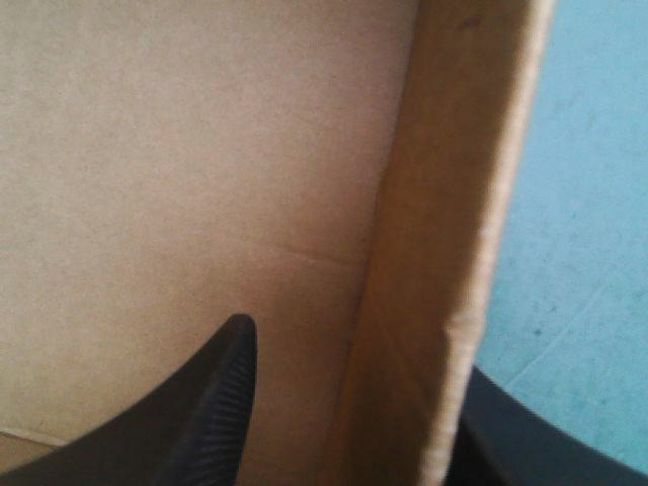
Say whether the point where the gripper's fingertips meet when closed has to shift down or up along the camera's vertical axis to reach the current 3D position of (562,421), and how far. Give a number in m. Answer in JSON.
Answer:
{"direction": "down", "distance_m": 0.034}

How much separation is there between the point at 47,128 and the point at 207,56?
58 mm

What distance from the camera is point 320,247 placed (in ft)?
0.536

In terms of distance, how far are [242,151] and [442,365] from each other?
0.109 m

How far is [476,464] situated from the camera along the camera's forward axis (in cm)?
7.0

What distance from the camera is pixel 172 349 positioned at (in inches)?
6.60

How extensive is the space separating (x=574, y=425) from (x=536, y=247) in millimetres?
59

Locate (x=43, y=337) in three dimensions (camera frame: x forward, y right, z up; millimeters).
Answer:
(169, -94, -40)

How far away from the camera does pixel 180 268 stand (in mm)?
166

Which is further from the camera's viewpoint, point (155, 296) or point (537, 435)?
point (155, 296)

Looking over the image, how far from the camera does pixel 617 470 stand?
64mm

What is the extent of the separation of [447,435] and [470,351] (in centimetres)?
1.5

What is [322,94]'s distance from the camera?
0.161m

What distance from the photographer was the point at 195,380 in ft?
0.286

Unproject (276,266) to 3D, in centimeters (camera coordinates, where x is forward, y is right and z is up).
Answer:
(16.5, -1.5, -1.6)

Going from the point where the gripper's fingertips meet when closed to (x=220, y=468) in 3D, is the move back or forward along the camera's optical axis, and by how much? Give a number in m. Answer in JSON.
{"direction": "back", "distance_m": 0.034}

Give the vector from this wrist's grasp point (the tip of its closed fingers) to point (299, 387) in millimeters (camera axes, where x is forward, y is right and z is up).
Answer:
(44, -9, -23)

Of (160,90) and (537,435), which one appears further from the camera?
(160,90)

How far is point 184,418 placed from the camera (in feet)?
0.247

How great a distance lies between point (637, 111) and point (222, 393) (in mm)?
149

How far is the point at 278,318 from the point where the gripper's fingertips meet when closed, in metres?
0.046

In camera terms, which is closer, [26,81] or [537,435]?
[537,435]

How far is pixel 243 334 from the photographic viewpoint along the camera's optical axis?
105 millimetres

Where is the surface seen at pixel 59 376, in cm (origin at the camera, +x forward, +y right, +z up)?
(16.9, -8.8, -5.3)

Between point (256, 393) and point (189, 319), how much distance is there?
0.033m
